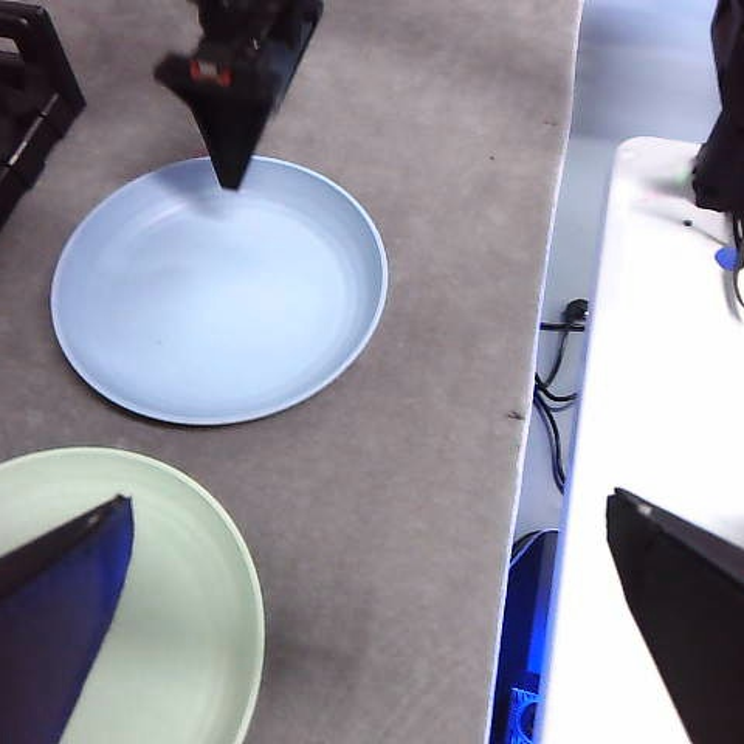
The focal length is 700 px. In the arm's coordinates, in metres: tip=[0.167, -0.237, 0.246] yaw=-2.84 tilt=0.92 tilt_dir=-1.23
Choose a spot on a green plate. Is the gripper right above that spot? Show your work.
Green plate: pixel (175, 589)
Where the gripper would land: (398, 695)
Error right in the picture ≈ -0.109 m
Error up in the picture ≈ 0.047 m
Picture right, in the arm's axes = (cos(yaw), sin(yaw)) = (cos(-2.84), sin(-2.84)) = (-0.955, -0.297)
Picture up, in the arm's axes = (-sin(yaw), cos(yaw)) = (0.297, -0.955)
Move = error right × picture right + error up × picture up = -0.109 × (-0.955, -0.297) + 0.047 × (0.297, -0.955) = (0.118, -0.013) m
Goal = tip + move = (0.167, -0.237) + (0.118, -0.013) = (0.285, -0.250) m
Distance to move = √(0.118² + (-0.013)²) = 0.119 m
Lined up (within 0.02 m)? 0.119 ≥ 0.02, so no
